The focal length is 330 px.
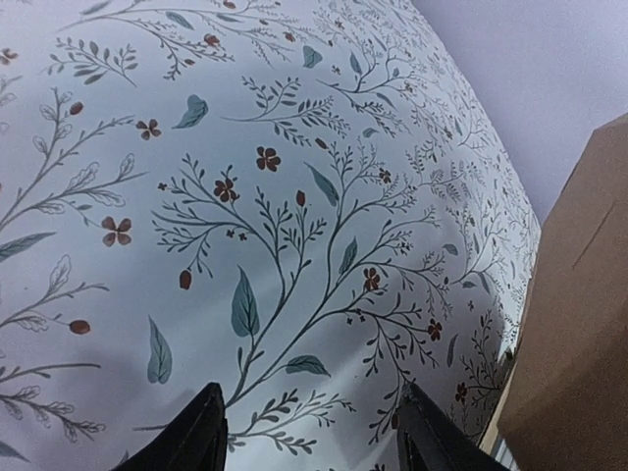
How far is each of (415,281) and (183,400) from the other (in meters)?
0.175

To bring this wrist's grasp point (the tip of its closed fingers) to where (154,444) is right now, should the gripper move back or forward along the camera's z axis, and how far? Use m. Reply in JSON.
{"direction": "back", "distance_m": 0.035}

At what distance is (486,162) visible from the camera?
43.6 cm

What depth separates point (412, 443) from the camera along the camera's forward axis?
0.264 feet

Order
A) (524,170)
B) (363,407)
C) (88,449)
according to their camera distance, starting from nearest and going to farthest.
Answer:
(88,449)
(363,407)
(524,170)

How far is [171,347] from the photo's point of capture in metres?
0.122

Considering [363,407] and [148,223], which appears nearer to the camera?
[148,223]

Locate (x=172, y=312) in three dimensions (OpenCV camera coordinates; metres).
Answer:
(-0.057, 0.034, 0.127)

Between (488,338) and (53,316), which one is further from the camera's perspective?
(488,338)

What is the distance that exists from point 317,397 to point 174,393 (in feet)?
0.237

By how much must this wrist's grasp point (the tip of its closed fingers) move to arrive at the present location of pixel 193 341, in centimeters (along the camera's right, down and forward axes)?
(-4.9, -0.6, 3.6)

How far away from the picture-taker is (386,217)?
0.769ft

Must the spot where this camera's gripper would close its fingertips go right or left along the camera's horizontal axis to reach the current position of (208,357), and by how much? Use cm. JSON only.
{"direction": "left", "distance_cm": 4.4}

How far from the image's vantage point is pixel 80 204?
0.116 m

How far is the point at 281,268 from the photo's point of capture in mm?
167

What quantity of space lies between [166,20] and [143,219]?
137mm

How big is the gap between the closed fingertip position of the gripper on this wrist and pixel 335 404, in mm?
77

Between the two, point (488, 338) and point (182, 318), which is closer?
point (182, 318)

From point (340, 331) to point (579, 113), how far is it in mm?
634

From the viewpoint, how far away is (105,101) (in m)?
0.134

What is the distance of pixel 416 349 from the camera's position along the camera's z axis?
0.691ft

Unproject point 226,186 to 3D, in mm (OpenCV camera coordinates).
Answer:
(-43, -22, 163)

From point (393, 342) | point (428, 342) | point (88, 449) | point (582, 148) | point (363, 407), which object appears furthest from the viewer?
point (582, 148)

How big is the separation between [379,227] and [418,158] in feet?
0.363

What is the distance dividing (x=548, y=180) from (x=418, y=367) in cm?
57.3

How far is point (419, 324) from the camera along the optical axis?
221 millimetres

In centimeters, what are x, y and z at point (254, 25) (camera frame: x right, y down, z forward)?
(-4.3, -15.6, 22.0)
